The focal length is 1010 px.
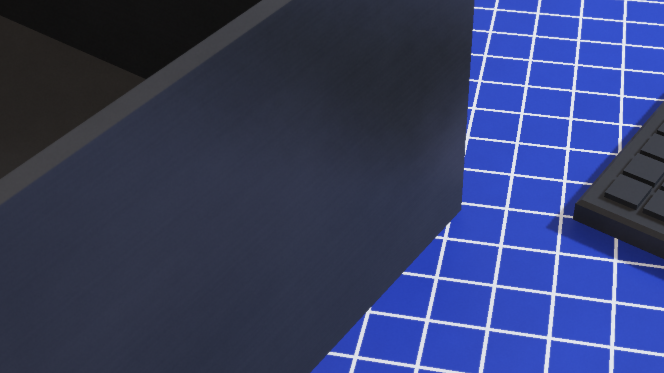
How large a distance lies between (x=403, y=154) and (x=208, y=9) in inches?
5.92

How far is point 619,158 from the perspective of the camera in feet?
1.593

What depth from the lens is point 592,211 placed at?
46.1cm

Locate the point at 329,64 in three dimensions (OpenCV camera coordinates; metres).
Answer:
(-0.001, -0.040, 0.335)

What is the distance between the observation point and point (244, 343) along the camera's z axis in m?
0.358

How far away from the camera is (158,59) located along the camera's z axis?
552 millimetres

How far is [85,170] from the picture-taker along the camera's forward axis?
10.14 inches

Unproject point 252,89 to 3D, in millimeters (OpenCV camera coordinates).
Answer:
(-24, -29, 304)

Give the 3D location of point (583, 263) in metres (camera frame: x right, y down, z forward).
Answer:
(0.113, 0.035, 0.453)

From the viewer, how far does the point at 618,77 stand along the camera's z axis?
560 millimetres

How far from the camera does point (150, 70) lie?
563 millimetres

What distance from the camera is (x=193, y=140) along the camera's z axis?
0.290 meters

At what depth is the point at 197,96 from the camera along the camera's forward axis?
28.4 centimetres
